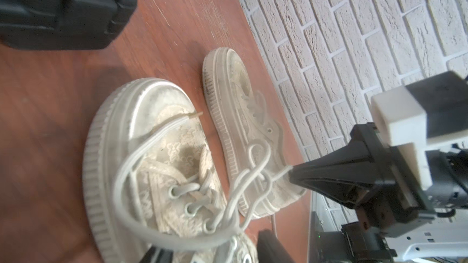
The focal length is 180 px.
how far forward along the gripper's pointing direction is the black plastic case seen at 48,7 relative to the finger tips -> About 4.9 cm, forward only.
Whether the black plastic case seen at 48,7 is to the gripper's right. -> No
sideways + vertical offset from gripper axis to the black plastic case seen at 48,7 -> Shift 8.7 cm to the left and 10.0 cm up.
